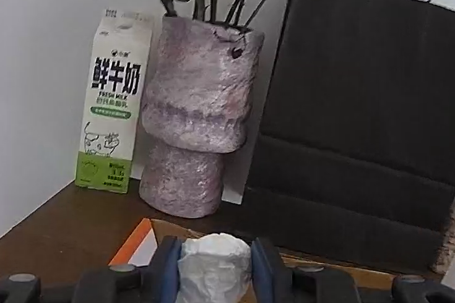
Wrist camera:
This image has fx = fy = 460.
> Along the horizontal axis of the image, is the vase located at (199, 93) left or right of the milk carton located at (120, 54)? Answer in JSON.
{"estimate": "right"}
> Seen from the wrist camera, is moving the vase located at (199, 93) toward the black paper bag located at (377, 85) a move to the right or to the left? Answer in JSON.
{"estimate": "right"}
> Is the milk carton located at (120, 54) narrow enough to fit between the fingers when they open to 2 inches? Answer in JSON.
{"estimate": false}
